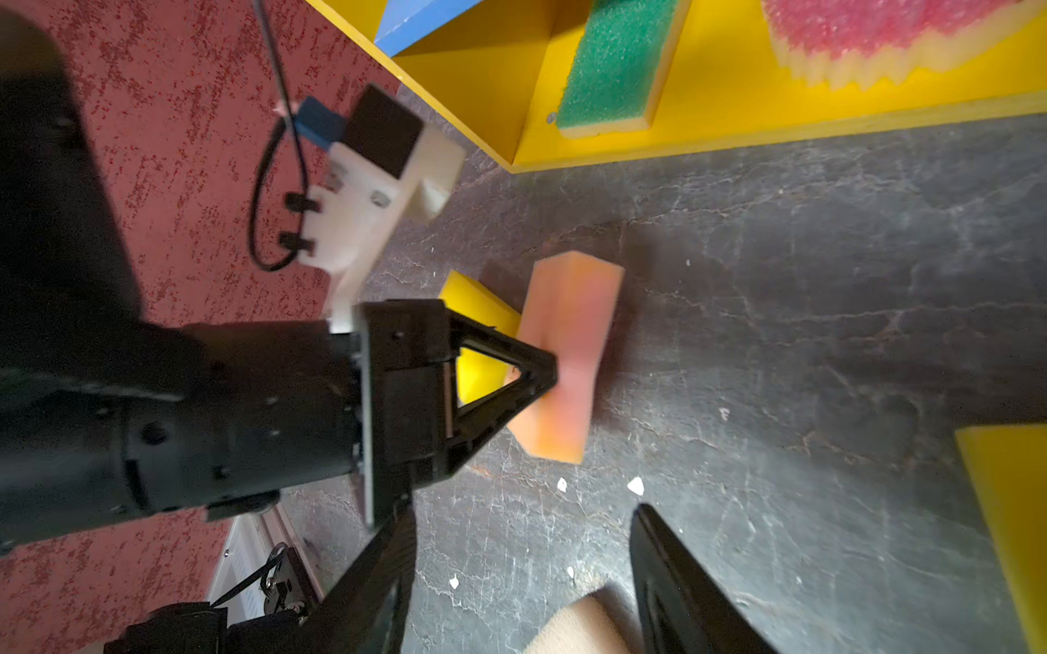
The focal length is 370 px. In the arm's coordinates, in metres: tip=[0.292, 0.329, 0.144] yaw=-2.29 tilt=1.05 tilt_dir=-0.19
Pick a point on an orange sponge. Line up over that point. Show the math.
Orange sponge: at (572, 291)
Going straight down, the gripper lands at: (683, 500)
Offset right in the image ≈ -0.022 m
Offset up in the image ≈ 0.096 m
Image right, in the arm's axes = (cos(yaw), sin(yaw)) = (cos(-2.29), sin(-2.29)) = (-0.659, -0.752)
Image up, in the arm's axes = (-sin(yaw), cos(yaw)) = (0.752, -0.659)
Move = offset right × image right + offset up × image up = -0.022 × (-0.659, -0.752) + 0.096 × (0.752, -0.659) = (0.087, -0.047) m
New position = tip + move = (0.292, 0.329) + (0.087, -0.047) = (0.379, 0.282) m
Distance to move = √(0.087² + (-0.047)²) = 0.099 m
Lined up before moving (within 0.02 m)? 0.099 ≥ 0.02, so no
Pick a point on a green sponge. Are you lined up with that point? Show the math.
Green sponge: at (623, 58)
Going straight down, the gripper lands at: (683, 500)
Offset right in the image ≈ 0.018 m (measured parallel to the ground, though from here the point appears left of the landing spot)
Offset up in the image ≈ 0.245 m
Image right, in the arm's axes = (cos(yaw), sin(yaw)) = (cos(-2.29), sin(-2.29)) = (-0.659, -0.752)
Image up, in the arm's axes = (-sin(yaw), cos(yaw)) = (0.752, -0.659)
Move = offset right × image right + offset up × image up = 0.018 × (-0.659, -0.752) + 0.245 × (0.752, -0.659) = (0.172, -0.175) m
New position = tip + move = (0.292, 0.329) + (0.172, -0.175) = (0.464, 0.154) m
Distance to move = √(0.172² + (-0.175)²) = 0.245 m
Lined up (within 0.02 m)? 0.245 ≥ 0.02, so no
